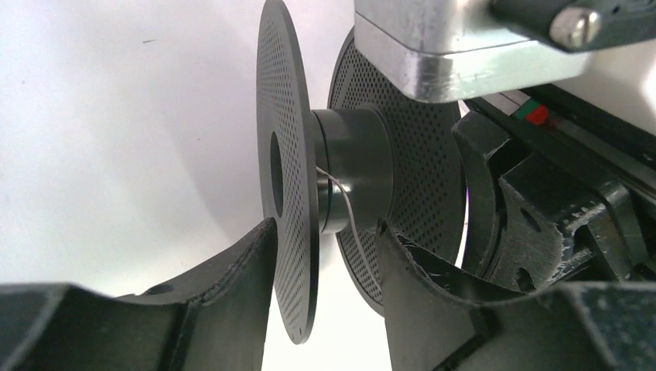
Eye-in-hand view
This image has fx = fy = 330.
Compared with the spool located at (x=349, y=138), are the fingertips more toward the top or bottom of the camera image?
bottom

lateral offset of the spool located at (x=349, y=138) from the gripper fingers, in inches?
right: 0.5 inches

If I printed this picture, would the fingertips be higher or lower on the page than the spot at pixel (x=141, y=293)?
higher

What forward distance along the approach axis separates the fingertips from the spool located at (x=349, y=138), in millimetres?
53 millimetres

